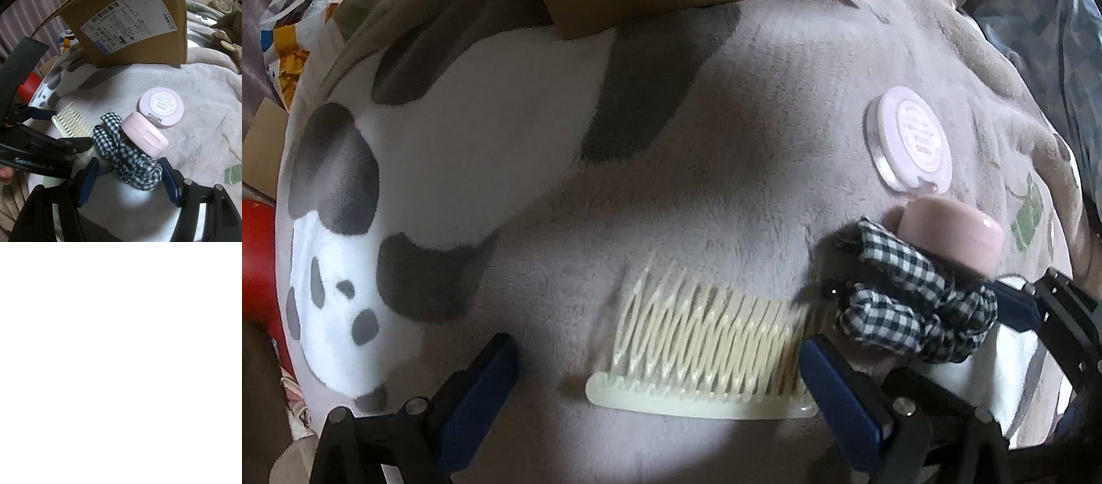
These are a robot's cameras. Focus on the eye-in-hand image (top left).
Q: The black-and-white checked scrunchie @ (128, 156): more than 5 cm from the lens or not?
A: yes
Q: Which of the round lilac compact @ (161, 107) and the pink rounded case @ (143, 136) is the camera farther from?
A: The round lilac compact is the more distant one.
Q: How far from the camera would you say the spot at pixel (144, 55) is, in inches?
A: It's roughly 6.6 in from the lens.
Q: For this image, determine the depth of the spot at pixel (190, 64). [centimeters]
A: 15.8 cm, roughly.
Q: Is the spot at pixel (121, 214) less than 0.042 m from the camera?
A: no
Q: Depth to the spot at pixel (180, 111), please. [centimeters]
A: It's roughly 12.8 cm from the lens.
